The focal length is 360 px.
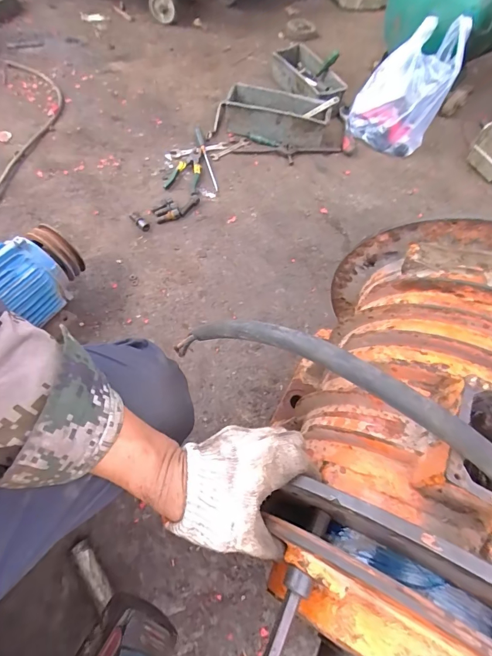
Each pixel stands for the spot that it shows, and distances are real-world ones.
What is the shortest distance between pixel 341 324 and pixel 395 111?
0.81m

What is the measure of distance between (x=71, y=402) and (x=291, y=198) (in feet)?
2.72

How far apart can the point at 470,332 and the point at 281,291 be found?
0.45 meters

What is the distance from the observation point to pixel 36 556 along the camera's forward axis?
1.139 ft

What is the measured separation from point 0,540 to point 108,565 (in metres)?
0.28

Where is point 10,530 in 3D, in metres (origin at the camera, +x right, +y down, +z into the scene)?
(-0.212, 0.182, 0.327)

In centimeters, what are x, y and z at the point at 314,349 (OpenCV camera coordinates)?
(5.6, 1.7, 30.2)

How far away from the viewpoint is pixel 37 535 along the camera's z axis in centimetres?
34.1

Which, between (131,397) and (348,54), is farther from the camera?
(348,54)

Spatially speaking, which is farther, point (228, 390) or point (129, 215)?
point (129, 215)

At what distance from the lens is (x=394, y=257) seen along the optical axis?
0.54 meters

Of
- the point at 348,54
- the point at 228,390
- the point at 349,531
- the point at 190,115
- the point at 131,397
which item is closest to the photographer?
the point at 349,531

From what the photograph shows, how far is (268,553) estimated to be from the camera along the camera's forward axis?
32.9 centimetres

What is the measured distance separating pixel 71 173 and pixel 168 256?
41.6cm

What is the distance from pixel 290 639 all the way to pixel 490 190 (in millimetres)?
1161

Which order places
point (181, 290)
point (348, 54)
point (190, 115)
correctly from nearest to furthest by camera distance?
point (181, 290)
point (190, 115)
point (348, 54)

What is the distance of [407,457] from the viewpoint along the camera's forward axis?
0.34m

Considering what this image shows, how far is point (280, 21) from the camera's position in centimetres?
135.5

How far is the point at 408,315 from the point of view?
1.471 ft

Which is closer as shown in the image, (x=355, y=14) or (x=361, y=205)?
(x=361, y=205)

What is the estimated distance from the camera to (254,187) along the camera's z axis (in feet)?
3.19

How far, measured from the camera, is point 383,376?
27.8 centimetres

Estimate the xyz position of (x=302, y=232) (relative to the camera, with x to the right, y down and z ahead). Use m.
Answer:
(0.142, -0.243, 0.903)
